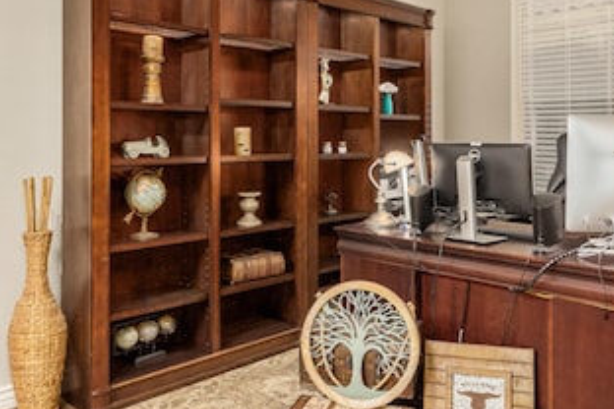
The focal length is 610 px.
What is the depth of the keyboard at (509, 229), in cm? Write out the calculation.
Endpoints: (479, 226), (533, 232)
True size ~ 24.8 cm
Size in pixels = sqrt((533 - 479)**2 + (232 - 226)**2) = 54 px
Depth = focal length * true size / size in pixels = 610 * 24.8 / 54 = 280.1 cm
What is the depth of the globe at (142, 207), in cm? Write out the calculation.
Endpoints: (146, 169), (144, 240)
True size ~ 33.2 cm
Size in pixels = sqrt((146 - 144)**2 + (240 - 169)**2) = 71 px
Depth = focal length * true size / size in pixels = 610 * 33.2 / 71 = 285.2 cm
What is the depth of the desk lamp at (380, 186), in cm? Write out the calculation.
Endpoints: (390, 151), (388, 229)
True size ~ 36.6 cm
Size in pixels = sqrt((390 - 388)**2 + (229 - 151)**2) = 78 px
Depth = focal length * true size / size in pixels = 610 * 36.6 / 78 = 286.2 cm
